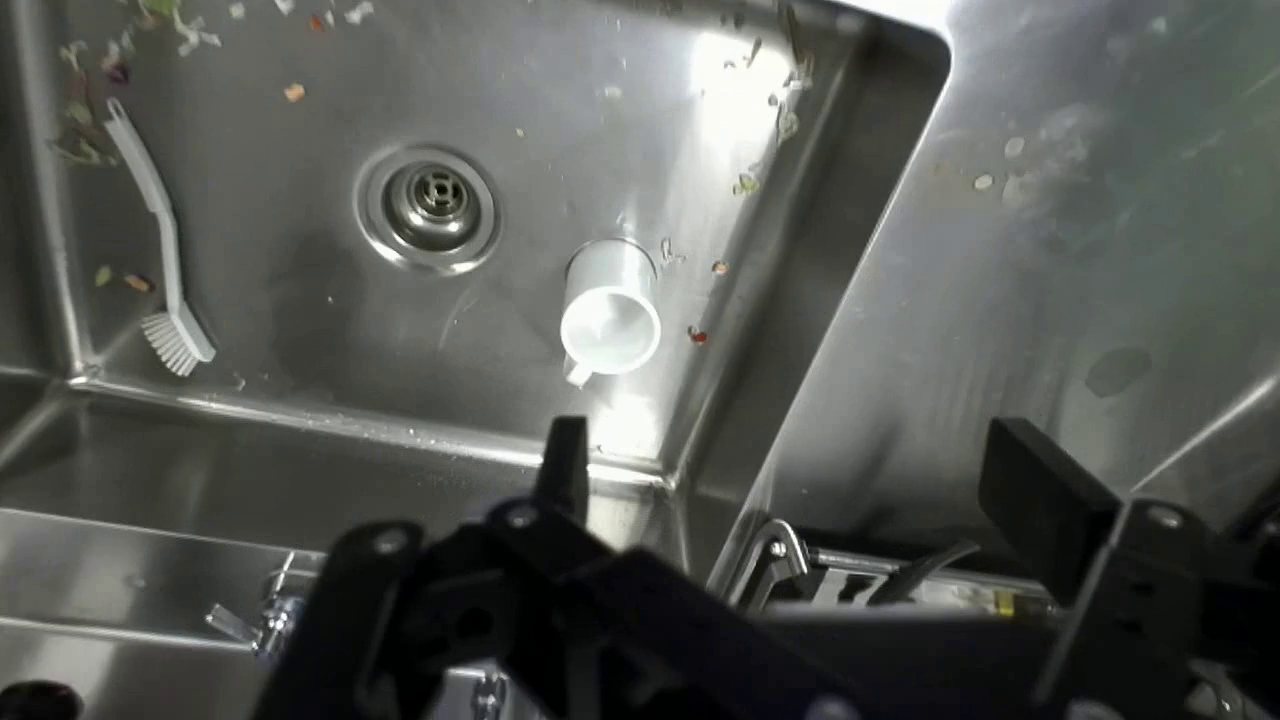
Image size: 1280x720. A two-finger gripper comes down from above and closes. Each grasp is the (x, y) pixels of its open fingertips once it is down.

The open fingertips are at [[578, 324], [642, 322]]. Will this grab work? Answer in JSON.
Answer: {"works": false, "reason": "too_narrow"}

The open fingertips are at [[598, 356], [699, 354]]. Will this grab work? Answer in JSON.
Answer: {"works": false, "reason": "finger_hits_object"}

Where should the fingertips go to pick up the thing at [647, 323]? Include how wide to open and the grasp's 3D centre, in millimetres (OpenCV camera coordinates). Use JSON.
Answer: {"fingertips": [[558, 323], [662, 323]], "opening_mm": 90, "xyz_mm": [-31, -35, 637]}

